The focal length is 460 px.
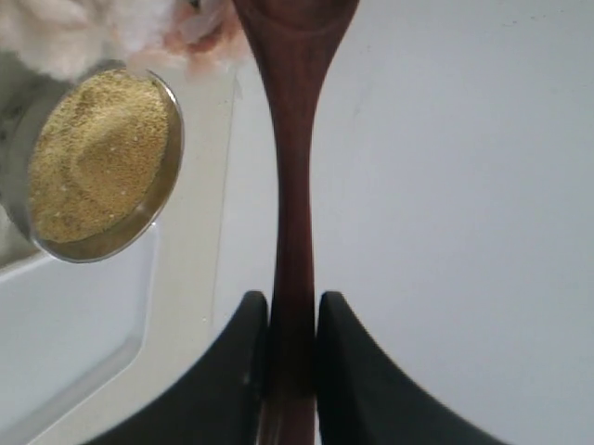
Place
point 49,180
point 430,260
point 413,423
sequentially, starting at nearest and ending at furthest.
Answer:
point 413,423 < point 49,180 < point 430,260

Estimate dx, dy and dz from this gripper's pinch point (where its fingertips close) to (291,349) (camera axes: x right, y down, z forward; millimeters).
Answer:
(0, 0, -20)

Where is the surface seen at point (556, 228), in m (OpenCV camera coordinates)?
(0.238, 0.023, 0.420)

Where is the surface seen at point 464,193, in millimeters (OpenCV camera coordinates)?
(166, -10, 450)

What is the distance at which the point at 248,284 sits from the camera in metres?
0.637

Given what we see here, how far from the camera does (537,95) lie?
0.393m

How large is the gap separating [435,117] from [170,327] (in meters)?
0.413

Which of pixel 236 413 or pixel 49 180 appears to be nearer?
pixel 236 413

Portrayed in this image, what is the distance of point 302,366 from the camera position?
0.329 feet

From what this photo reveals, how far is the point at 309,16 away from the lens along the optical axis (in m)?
0.107

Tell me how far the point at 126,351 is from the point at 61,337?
0.372ft

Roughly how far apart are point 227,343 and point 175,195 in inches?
16.90

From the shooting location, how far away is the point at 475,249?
464 millimetres

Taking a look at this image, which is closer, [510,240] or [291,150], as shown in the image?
[291,150]

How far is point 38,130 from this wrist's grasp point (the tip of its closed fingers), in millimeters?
201

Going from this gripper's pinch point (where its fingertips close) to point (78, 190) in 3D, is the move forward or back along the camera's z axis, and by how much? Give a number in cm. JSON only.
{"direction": "forward", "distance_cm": 20.3}

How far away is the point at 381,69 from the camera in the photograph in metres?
0.448

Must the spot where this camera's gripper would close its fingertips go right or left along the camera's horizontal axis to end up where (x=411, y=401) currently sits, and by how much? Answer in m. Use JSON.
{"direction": "right", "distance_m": 0.019}

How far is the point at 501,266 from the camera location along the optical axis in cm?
45.6

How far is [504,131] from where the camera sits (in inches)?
16.33

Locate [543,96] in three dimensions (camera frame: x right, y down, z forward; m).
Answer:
(0.210, -0.090, 0.391)

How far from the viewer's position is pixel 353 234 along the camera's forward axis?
527mm

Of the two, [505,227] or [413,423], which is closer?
[413,423]

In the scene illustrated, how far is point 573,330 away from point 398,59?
1.014 feet

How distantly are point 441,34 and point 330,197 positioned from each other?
0.666 ft

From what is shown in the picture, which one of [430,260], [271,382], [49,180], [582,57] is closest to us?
[271,382]

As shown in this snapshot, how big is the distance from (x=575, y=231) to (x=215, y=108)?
377mm
